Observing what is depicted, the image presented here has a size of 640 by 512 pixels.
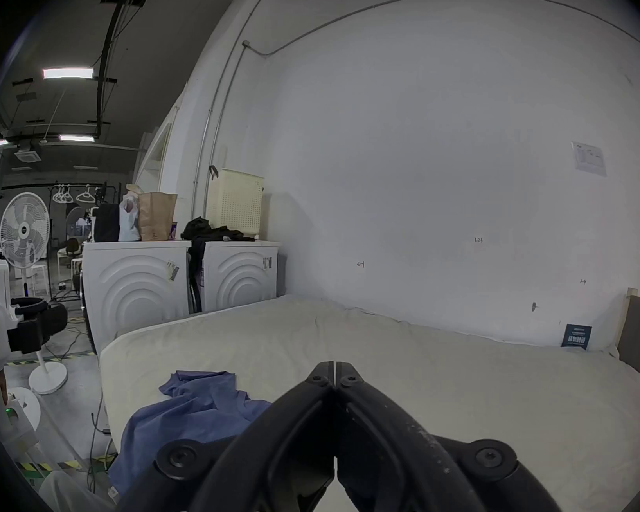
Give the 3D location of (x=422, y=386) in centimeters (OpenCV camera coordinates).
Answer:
(27.5, 35.6, 49.1)

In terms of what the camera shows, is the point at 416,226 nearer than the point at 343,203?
Yes

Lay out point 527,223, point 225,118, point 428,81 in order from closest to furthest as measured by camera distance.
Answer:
point 527,223
point 428,81
point 225,118

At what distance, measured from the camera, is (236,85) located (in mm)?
1877

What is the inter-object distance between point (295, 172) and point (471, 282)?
1.392 metres

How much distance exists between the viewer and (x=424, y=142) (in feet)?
3.392

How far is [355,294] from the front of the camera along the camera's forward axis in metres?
1.309

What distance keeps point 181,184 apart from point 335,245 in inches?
58.85

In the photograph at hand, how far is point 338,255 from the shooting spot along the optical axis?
1385 mm

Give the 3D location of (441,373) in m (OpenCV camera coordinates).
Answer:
(0.367, 0.358, 0.547)

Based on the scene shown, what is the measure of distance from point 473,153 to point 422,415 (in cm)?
115.7

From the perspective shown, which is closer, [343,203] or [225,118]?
[343,203]

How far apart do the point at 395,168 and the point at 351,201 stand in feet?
1.107

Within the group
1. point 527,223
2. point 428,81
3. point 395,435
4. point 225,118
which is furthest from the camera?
point 225,118

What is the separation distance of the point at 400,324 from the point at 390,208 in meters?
0.622

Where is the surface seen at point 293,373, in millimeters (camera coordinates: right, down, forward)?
(-79, 322, 555)

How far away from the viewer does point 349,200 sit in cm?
133.5

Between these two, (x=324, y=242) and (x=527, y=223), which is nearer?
(x=527, y=223)

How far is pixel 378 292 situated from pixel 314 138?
3.891 feet

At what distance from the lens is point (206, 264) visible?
111.7cm

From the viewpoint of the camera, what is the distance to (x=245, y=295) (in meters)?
1.345

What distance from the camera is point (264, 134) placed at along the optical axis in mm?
1906

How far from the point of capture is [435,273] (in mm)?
1016
